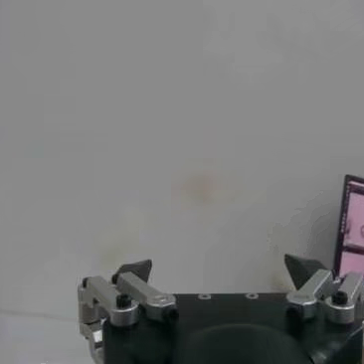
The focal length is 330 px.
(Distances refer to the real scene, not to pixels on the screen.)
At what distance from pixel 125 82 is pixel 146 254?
1.218 ft

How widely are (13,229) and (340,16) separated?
2.921ft

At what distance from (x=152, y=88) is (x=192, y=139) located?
0.14 metres

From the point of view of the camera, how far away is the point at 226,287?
733 mm

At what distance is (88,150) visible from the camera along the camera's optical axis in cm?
70.2

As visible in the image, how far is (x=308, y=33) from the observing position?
30.23 inches

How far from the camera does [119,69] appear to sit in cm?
71.2

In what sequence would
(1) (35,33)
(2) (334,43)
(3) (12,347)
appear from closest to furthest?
(3) (12,347)
(1) (35,33)
(2) (334,43)

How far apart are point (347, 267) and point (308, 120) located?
345 mm

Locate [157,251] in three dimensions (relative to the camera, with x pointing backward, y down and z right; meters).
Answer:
(-0.716, 0.150, -0.052)

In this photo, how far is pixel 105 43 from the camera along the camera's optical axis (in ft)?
2.33

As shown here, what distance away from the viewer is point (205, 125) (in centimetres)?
73.3

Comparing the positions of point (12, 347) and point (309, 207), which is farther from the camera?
point (309, 207)

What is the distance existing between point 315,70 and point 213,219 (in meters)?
0.43

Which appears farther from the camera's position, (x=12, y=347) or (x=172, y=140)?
(x=172, y=140)

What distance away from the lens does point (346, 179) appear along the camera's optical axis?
0.69m

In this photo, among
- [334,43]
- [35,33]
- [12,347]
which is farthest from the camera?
[334,43]

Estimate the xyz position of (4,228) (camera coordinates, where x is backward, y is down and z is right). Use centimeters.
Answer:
(-68.2, 9.3, -35.6)

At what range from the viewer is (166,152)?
0.72 metres

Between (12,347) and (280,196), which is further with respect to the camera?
(280,196)

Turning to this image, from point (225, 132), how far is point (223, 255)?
0.28 metres

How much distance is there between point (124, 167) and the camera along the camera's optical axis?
2.331ft

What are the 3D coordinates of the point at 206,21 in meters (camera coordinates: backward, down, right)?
(-0.737, -0.360, 0.056)
